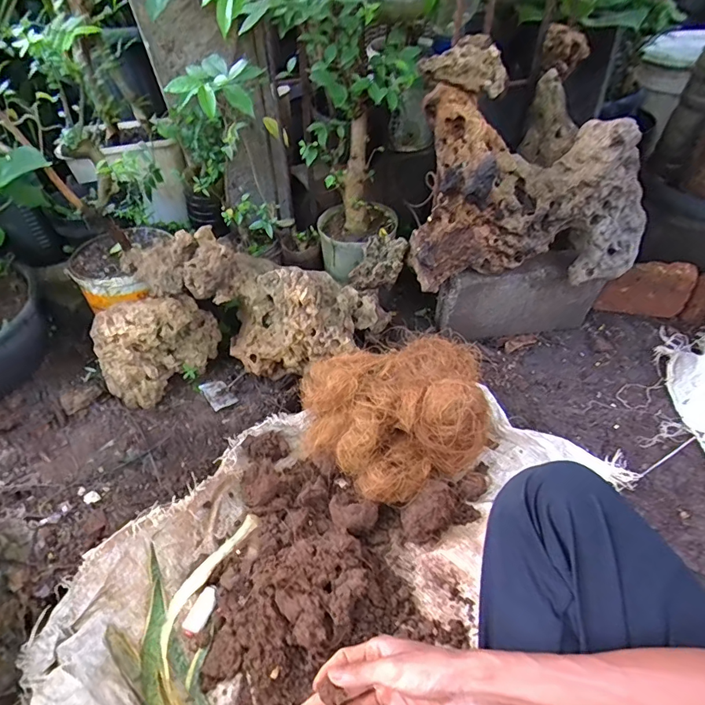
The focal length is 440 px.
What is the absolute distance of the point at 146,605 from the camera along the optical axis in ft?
1.802

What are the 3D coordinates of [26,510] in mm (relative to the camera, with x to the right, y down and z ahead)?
(-465, 226, 630)

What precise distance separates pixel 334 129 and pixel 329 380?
1.398 ft

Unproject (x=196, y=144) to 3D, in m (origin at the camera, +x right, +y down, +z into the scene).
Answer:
(-0.288, -0.383, 0.814)

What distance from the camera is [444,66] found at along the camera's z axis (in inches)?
22.45

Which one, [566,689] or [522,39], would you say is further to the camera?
[522,39]

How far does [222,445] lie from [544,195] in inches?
23.94

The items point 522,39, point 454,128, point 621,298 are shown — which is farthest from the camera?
point 621,298

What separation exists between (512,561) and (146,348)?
1.963ft

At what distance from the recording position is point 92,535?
599 mm

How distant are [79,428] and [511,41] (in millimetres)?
947

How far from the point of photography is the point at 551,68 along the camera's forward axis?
0.632 metres

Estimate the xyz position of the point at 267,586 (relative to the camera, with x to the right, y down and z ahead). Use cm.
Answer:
(-10.5, 28.9, 54.5)

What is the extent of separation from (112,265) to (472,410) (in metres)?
0.632

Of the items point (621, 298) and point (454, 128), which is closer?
point (454, 128)

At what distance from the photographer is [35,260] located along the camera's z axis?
2.993 ft

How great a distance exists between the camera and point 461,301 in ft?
2.513

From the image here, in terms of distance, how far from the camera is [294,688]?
49.8 cm

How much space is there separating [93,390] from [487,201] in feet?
2.323

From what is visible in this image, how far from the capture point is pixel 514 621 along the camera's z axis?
426 mm

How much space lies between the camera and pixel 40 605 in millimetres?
548

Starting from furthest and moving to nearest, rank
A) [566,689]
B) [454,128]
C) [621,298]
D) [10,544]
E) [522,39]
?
[621,298]
[522,39]
[454,128]
[10,544]
[566,689]
